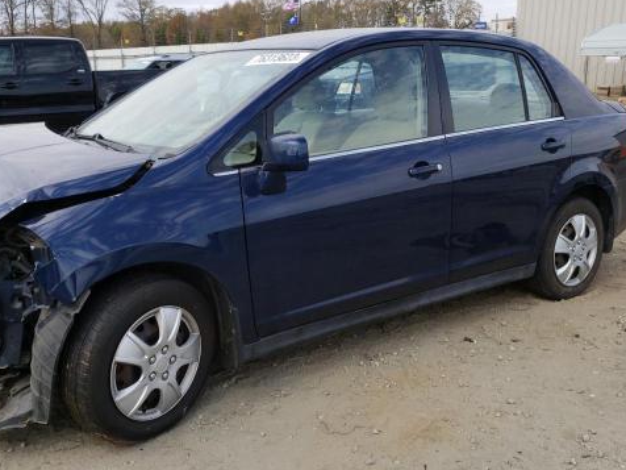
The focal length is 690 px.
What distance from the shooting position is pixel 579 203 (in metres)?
4.52

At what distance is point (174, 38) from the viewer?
208 ft

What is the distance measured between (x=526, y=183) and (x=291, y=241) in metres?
1.69

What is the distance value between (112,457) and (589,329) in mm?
2863

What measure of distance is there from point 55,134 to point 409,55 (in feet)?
6.51

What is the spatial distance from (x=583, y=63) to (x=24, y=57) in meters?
19.0

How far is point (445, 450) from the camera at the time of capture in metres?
2.96

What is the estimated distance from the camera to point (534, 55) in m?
4.38

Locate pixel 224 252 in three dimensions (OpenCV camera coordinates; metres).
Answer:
(-0.39, 0.08, 3.01)

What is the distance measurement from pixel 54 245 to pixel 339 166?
1.41m

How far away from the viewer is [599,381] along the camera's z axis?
3.58 m

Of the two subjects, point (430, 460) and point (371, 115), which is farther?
point (371, 115)

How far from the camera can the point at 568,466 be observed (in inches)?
113

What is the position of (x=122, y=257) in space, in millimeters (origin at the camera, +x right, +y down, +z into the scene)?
(-767, 90, 2734)

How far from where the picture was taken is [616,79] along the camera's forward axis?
72.8ft

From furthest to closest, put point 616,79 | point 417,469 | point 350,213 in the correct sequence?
point 616,79 > point 350,213 > point 417,469

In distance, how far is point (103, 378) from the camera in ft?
9.09

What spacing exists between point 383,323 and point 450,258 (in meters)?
0.65

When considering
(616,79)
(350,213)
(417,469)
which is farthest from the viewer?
(616,79)

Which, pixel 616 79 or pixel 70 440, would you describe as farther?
pixel 616 79

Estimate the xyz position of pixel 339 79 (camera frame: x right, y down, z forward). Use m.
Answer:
(0.13, -0.78, 3.47)

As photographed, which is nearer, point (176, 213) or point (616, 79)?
point (176, 213)

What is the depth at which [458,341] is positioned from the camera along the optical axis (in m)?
4.03
